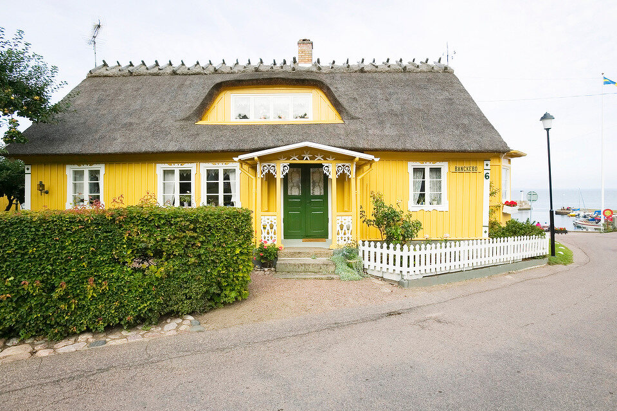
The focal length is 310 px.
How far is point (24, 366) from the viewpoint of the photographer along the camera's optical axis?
412 centimetres

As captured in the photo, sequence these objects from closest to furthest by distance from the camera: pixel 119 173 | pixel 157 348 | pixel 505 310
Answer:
1. pixel 157 348
2. pixel 505 310
3. pixel 119 173

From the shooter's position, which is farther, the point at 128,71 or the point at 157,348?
the point at 128,71

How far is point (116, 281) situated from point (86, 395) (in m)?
1.69

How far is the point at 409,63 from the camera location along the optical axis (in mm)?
12977

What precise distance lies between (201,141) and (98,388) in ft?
25.5

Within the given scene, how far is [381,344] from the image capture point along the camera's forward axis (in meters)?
4.65

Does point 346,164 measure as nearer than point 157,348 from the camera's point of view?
No

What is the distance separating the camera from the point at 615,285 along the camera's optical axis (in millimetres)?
7694

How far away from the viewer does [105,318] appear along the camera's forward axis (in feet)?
16.0

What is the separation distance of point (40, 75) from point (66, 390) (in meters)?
9.76

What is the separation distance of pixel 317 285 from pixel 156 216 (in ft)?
13.0

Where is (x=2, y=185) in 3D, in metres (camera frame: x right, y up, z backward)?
(-11.14, 0.75, -11.58)

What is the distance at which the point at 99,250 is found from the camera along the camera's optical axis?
15.8 feet

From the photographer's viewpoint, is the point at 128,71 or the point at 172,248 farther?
the point at 128,71

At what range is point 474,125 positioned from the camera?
10.7 meters

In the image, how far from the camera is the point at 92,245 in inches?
188

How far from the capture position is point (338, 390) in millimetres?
3543

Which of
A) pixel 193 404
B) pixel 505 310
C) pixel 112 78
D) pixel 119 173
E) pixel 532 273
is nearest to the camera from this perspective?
pixel 193 404

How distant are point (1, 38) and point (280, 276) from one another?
9.95 meters

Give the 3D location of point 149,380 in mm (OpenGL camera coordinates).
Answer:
(-1867, -2049, -3803)

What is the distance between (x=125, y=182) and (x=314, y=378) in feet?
31.7

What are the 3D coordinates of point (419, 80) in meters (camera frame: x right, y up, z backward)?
(4.50, 5.09, -12.45)
